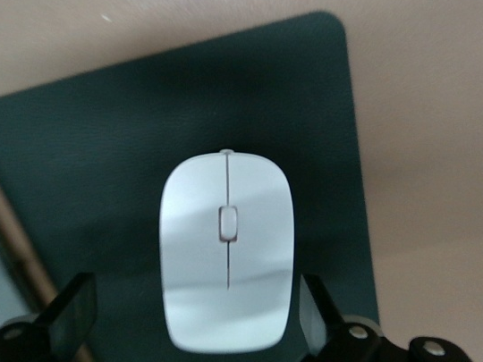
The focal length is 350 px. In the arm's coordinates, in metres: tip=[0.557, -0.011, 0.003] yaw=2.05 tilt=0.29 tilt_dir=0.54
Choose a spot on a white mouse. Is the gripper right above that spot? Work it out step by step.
White mouse: at (226, 250)
Going straight down, the gripper lands at: (199, 282)
Offset right in the image ≈ 0.013 m
Offset up in the image ≈ 0.023 m
Image right, in the arm's axes = (cos(yaw), sin(yaw)) = (cos(2.05), sin(2.05)) = (-0.461, 0.887)
Image up, in the arm's axes = (-sin(yaw), cos(yaw)) = (-0.887, -0.461)
Move = offset right × image right + offset up × image up = 0.013 × (-0.461, 0.887) + 0.023 × (-0.887, -0.461) = (-0.026, 0.001) m
Goal = tip + move = (0.557, -0.011) + (-0.026, 0.001) = (0.531, -0.010) m
Length of the move = √((-0.026)² + 0.001²) = 0.026 m
Lined up (within 0.02 m)? 0.026 ≥ 0.02, so no
